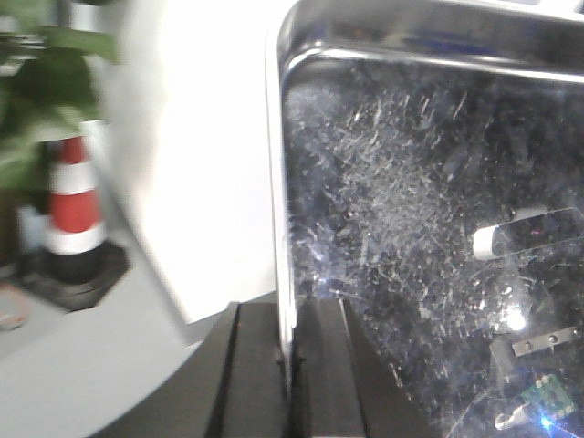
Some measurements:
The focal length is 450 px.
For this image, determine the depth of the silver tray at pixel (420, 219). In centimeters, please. 18.5
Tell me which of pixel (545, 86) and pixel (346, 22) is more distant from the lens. pixel (545, 86)
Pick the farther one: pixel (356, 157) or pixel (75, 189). pixel (75, 189)
